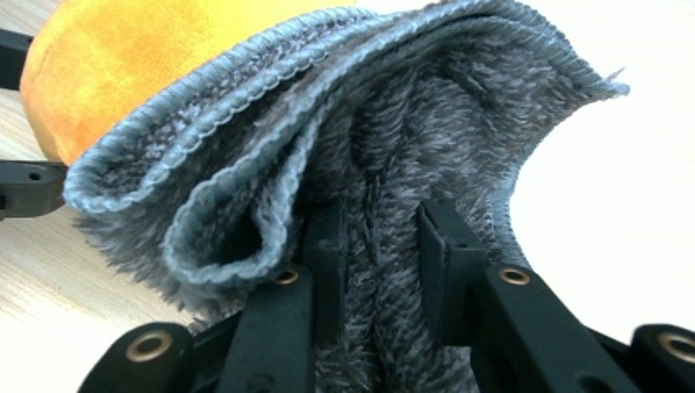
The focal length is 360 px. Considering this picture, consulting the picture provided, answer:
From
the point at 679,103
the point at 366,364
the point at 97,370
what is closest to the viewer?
the point at 97,370

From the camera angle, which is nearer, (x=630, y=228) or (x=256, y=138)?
(x=256, y=138)

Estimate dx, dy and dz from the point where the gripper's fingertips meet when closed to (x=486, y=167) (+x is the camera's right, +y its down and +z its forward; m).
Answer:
(0.036, -0.016, 0.003)

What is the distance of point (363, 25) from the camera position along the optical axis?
0.278 feet

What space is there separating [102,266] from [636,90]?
1.149ft

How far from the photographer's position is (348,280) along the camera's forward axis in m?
0.092

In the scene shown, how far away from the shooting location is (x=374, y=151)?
9.6 cm

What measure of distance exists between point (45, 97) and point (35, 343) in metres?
0.111

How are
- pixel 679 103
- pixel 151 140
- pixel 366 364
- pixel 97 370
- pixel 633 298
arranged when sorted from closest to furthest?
pixel 97 370, pixel 151 140, pixel 366 364, pixel 633 298, pixel 679 103

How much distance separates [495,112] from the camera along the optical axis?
103 millimetres

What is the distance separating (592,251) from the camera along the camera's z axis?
198 mm

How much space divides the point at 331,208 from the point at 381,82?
34mm

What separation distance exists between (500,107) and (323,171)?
54 millimetres

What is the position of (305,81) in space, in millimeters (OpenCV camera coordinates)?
(-9, -25, 76)

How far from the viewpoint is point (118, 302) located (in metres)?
0.163

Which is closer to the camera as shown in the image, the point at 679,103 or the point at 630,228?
the point at 630,228

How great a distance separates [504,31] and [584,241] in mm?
160

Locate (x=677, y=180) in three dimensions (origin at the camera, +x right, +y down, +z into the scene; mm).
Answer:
(209, -10, 223)

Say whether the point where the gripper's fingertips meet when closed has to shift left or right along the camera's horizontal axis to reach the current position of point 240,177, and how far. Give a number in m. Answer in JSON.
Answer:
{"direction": "left", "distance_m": 0.030}

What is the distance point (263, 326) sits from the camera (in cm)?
5.7

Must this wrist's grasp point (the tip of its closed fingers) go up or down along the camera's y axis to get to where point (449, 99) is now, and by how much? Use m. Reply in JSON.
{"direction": "up", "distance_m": 0.034}

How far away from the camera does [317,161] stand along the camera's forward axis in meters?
0.088

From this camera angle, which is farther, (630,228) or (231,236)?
(630,228)

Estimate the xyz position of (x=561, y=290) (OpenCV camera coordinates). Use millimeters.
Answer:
(114, 50, 187)

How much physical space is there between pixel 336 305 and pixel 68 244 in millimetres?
164

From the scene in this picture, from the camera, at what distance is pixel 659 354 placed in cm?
5.4

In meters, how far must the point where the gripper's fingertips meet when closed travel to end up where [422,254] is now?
0.024
